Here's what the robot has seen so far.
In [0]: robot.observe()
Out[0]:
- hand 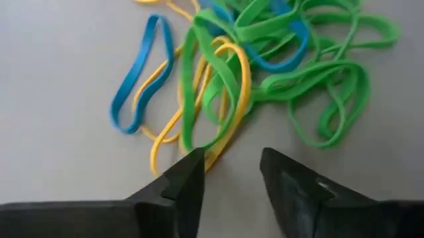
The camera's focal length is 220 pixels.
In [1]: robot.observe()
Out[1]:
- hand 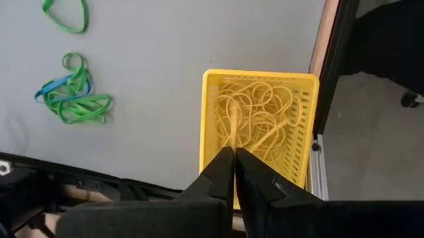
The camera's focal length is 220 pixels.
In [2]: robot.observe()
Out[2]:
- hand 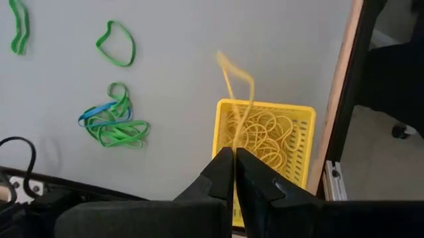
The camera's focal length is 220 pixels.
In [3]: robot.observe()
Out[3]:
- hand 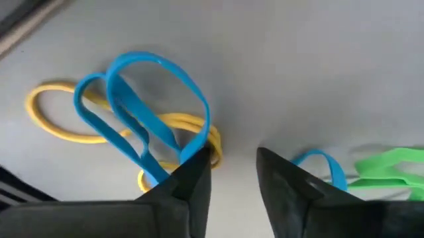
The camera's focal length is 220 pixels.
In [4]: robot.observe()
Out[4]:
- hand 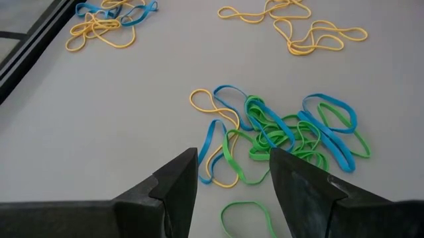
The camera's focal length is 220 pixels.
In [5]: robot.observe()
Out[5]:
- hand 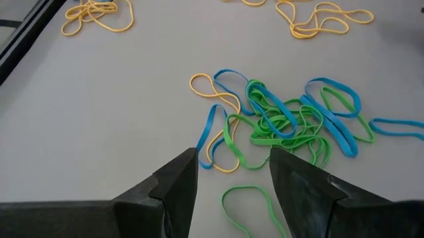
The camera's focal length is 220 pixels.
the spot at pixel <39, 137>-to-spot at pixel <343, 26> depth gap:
6.3 cm
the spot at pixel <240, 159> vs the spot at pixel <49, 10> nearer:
the spot at pixel <240, 159>
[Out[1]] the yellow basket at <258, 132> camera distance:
27.1 cm
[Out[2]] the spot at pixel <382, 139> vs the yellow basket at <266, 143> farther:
the spot at pixel <382, 139>
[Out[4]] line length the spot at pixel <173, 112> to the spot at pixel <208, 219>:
13.2 cm
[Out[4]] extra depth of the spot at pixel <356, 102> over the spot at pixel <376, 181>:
4.9 cm
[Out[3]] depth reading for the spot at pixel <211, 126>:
9.7 cm
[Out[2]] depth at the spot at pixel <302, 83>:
30.0 cm
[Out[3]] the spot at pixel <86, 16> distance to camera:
7.1 cm
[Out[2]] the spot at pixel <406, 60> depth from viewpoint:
53.0 cm
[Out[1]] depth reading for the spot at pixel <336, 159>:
108.5 cm
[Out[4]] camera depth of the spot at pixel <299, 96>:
27.7 cm
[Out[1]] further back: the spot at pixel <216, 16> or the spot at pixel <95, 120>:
the spot at pixel <95, 120>
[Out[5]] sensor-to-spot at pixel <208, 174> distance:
22.1 cm
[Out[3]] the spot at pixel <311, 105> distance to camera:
9.1 cm
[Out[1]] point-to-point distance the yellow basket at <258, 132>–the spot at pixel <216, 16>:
15.0 cm
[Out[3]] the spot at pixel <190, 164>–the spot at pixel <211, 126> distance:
2.1 cm
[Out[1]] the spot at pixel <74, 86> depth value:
28.7 cm
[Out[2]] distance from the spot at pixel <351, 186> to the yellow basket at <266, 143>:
108.1 cm
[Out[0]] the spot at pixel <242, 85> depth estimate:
9.6 cm
